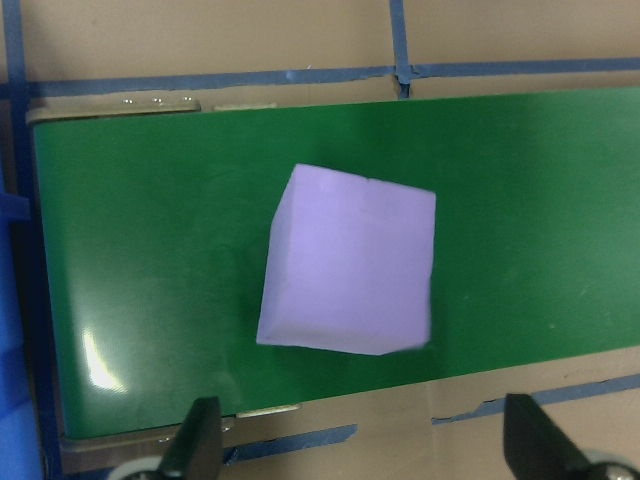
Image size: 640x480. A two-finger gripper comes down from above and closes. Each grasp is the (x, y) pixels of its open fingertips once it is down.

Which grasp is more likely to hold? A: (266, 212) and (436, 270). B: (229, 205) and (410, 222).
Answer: A

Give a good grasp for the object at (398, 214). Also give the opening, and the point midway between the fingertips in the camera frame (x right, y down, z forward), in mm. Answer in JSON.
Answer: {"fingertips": [[259, 253], [437, 277]], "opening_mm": 90, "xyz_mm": [13, 13, 227]}

